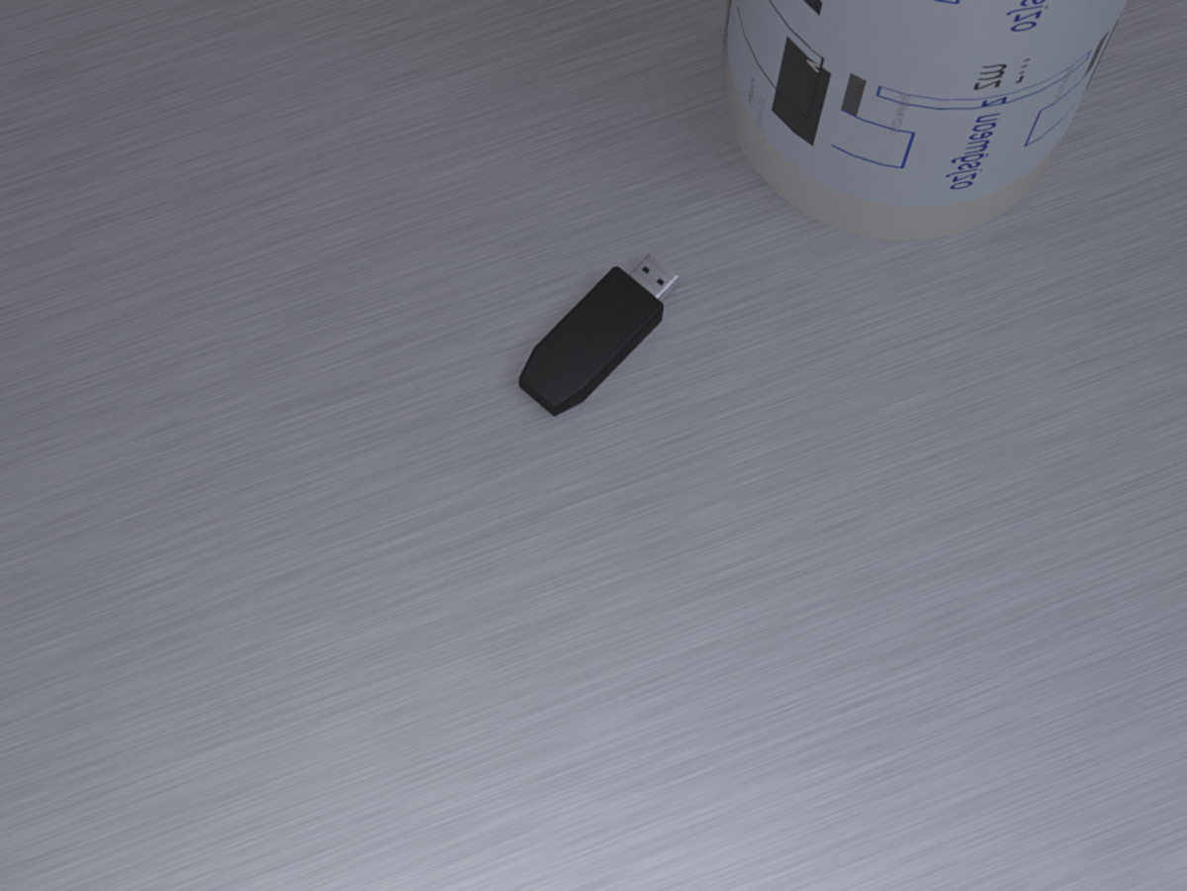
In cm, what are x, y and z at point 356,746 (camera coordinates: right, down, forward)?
(-4.2, 5.3, 42.7)

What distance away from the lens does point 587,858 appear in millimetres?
422

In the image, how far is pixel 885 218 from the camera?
1.493ft

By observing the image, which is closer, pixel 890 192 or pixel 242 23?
pixel 890 192

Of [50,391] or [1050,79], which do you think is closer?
[1050,79]

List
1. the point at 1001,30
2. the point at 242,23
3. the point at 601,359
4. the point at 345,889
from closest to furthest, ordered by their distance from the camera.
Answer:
the point at 1001,30
the point at 345,889
the point at 601,359
the point at 242,23

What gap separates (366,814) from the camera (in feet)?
1.389

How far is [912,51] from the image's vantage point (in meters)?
0.397

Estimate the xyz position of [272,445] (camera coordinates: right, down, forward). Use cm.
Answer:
(-5.9, 0.0, 44.6)

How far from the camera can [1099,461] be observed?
1.475ft

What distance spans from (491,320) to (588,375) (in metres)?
0.024

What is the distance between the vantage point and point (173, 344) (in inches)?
17.80

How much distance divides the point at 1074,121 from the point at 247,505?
177mm

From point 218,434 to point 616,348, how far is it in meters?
0.075

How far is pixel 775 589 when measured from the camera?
1.441 feet

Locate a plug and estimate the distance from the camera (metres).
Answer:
[596, 335], 0.447 metres

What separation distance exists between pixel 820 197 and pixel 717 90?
0.034m

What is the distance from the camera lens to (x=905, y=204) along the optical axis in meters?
0.448
